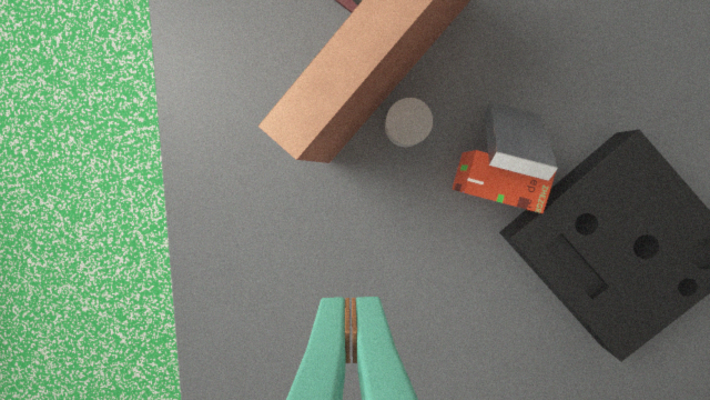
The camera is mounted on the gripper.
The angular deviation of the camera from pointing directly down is 6 degrees.
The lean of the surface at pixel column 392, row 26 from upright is 90 degrees.
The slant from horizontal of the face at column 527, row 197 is 0 degrees.
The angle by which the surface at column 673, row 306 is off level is 0 degrees.
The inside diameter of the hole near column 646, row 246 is 2.0 cm.
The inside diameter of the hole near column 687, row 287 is 1.5 cm.
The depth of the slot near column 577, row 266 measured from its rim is 0.6 cm.
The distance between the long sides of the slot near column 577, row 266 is 1.7 cm.
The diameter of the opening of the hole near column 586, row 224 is 1.8 cm.
